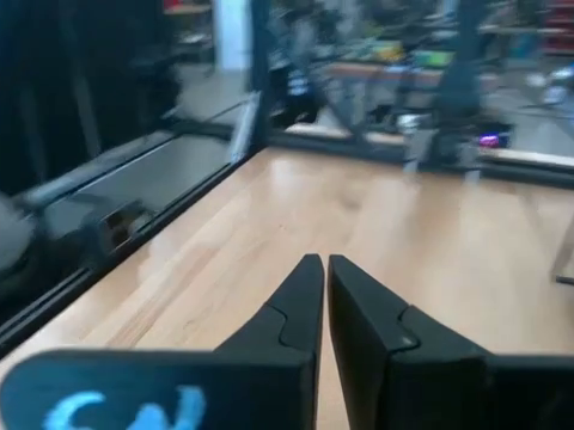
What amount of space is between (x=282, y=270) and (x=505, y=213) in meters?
0.361

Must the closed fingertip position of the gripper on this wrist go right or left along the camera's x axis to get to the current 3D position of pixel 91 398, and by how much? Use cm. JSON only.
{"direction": "left", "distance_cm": 2.8}

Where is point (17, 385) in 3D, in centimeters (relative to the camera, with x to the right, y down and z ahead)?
(-2.4, 1.5, 3.4)

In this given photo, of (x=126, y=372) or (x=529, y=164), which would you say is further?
(x=529, y=164)

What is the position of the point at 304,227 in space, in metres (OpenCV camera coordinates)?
(0.023, 0.016, 0.518)

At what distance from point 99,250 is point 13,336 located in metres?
0.118

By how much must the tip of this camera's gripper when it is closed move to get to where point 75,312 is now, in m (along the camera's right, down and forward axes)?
(-0.209, 0.074, 0.252)

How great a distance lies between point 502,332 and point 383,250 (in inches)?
6.23

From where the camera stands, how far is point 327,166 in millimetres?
721

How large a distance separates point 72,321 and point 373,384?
14.13 inches

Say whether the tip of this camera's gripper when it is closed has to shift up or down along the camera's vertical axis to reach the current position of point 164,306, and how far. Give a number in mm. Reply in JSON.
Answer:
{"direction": "down", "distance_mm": 71}

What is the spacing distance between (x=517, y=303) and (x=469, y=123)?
37.1 cm

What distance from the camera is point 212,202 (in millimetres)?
578

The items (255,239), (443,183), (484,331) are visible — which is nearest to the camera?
(484,331)

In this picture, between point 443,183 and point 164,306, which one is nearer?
point 164,306

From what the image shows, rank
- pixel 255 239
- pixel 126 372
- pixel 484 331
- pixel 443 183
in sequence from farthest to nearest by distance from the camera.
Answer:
pixel 443 183 > pixel 255 239 > pixel 484 331 > pixel 126 372

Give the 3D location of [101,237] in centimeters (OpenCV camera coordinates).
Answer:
(-20.2, 2.4, 41.7)

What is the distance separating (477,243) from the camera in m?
0.491

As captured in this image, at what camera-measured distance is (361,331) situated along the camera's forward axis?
0.242 ft

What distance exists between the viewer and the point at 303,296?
0.076 metres

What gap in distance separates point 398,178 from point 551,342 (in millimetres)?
379

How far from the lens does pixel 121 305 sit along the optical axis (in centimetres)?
37.3

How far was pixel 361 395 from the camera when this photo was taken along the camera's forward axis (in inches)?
2.96

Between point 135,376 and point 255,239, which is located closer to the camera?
point 135,376

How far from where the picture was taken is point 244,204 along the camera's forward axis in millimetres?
572

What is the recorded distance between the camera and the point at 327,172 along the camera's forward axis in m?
0.697

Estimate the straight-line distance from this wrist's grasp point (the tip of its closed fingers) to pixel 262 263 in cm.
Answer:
33.7
